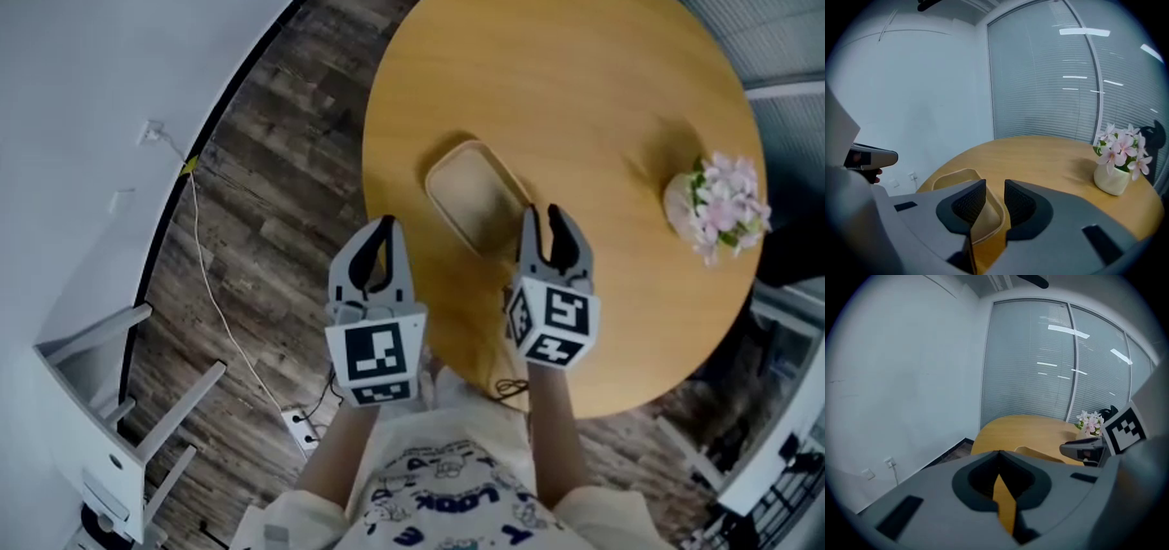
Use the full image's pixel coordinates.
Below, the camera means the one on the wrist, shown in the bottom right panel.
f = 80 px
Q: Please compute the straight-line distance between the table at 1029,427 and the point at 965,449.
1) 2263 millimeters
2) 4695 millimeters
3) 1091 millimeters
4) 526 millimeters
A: 3
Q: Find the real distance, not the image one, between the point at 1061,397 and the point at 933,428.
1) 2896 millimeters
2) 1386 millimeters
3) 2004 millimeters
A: 2
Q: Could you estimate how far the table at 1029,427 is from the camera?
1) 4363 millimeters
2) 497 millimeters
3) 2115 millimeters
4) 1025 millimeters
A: 2
